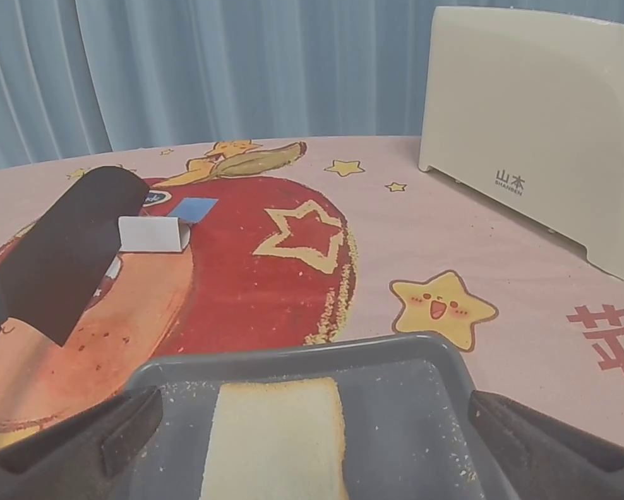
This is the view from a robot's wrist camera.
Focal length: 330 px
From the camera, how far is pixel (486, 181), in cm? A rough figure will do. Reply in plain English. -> The z-distance from the camera to pixel (486, 181) is 25 cm.
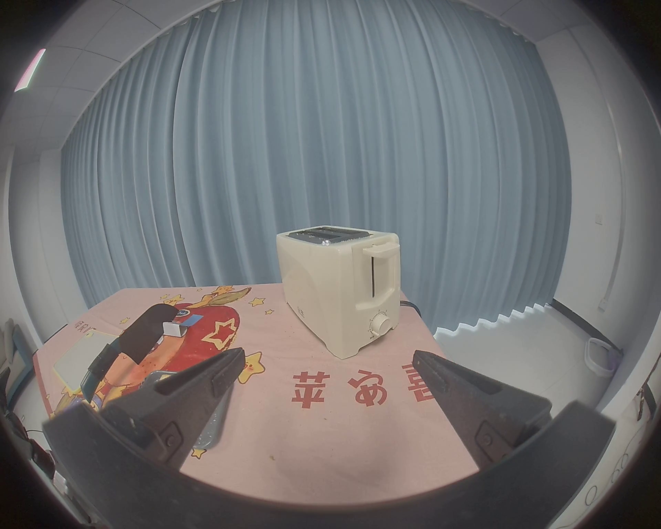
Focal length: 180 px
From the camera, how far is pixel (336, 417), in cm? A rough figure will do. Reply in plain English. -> The z-distance from the camera to pixel (336, 417) is 16 cm.
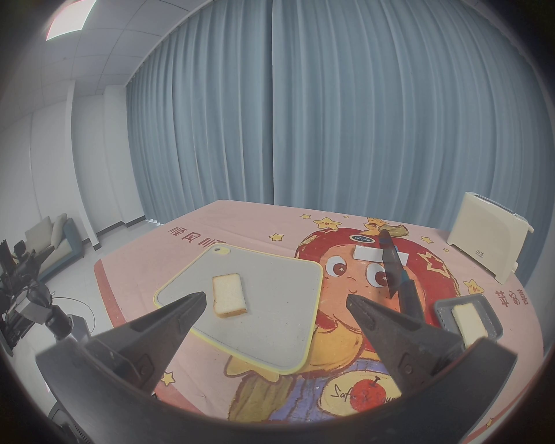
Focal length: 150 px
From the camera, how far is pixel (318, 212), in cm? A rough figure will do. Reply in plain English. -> The z-distance from the camera to pixel (318, 212) is 52 cm.
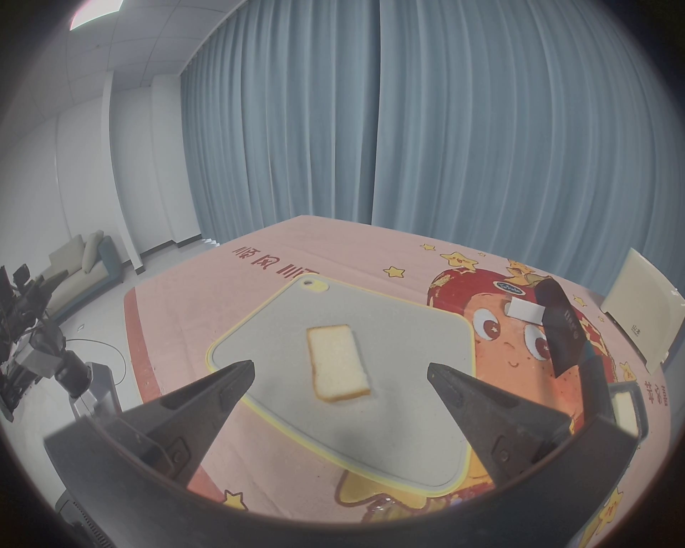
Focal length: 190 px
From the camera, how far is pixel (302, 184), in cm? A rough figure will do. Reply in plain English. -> The z-distance from the camera to pixel (302, 184) is 122 cm.
